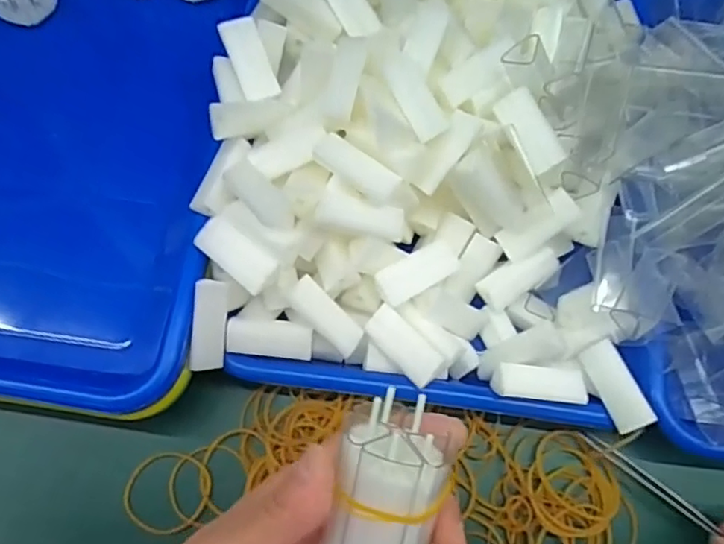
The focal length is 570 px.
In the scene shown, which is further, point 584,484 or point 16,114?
point 16,114

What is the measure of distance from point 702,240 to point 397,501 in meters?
0.214

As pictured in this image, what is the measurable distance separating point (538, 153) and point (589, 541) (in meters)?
0.204

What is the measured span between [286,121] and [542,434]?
22.4 centimetres

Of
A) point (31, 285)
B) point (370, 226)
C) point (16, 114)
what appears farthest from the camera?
point (16, 114)

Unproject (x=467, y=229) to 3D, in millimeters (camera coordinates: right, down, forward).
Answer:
(60, -24, 325)

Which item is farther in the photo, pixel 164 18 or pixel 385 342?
pixel 164 18

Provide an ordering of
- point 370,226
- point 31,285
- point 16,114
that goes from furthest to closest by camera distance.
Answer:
point 16,114 → point 31,285 → point 370,226

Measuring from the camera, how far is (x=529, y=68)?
0.301 meters

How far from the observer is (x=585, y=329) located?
0.304 meters

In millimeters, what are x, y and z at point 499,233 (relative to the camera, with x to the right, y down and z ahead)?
(78, -22, 323)

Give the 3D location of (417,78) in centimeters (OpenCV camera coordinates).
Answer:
(2.9, -10.1, 29.8)

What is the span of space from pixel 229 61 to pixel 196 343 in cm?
15.5

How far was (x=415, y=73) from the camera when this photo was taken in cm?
29.8

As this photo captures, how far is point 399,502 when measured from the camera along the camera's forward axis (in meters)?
0.191

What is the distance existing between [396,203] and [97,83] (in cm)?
24.7

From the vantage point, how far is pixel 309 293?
0.979 feet

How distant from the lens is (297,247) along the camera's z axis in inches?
11.44

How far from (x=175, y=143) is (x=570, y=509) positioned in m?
0.337

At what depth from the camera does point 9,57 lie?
0.384 metres

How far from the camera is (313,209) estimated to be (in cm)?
28.9

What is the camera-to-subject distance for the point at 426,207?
0.326 meters

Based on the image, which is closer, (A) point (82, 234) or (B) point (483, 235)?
(B) point (483, 235)
